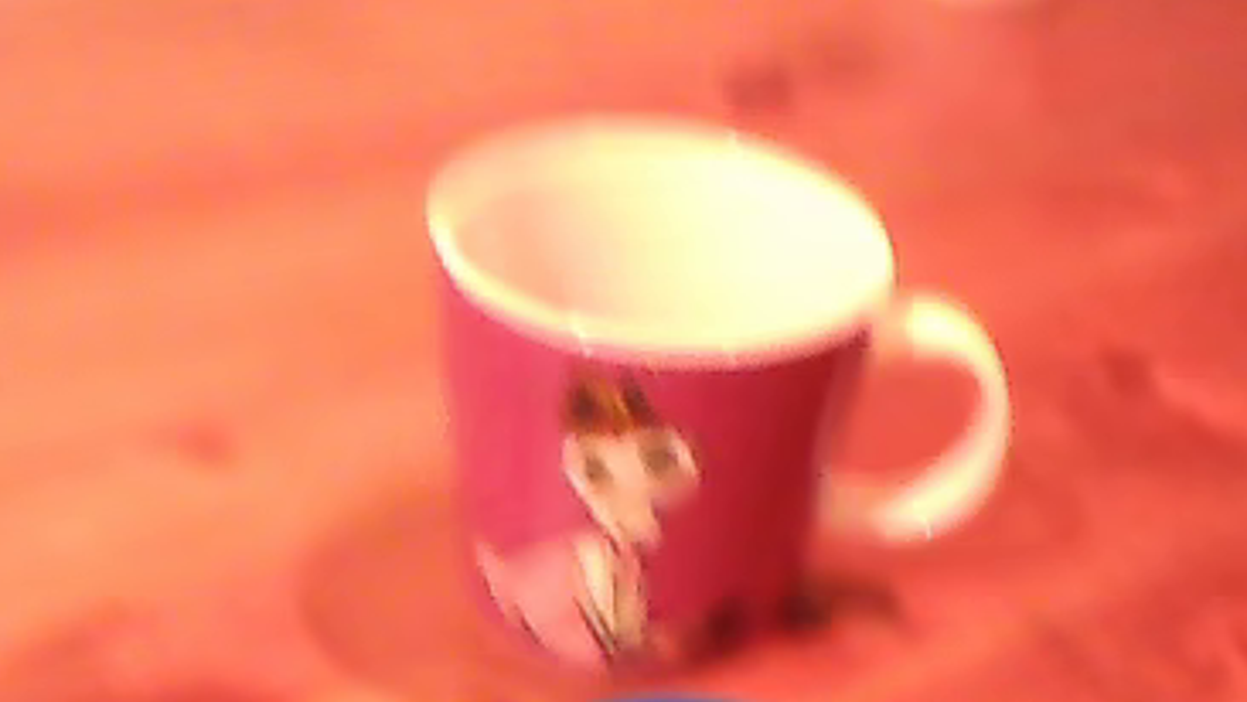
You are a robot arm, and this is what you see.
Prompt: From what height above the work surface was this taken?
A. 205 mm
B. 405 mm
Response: A

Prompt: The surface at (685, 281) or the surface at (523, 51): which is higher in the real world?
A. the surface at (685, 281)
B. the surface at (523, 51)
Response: A

